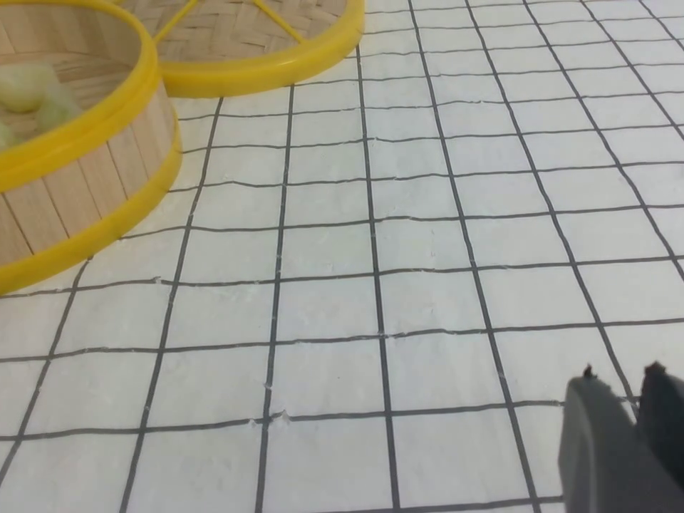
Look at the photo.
Q: How much farther from the viewer is point <513, 151> than point <150, 393> in cm?
A: 12
Q: How far does the camera sit from the steamer located at <41, 206> in cm?
A: 31
Q: Distance of point <60, 135> from the lens in cm?
A: 30
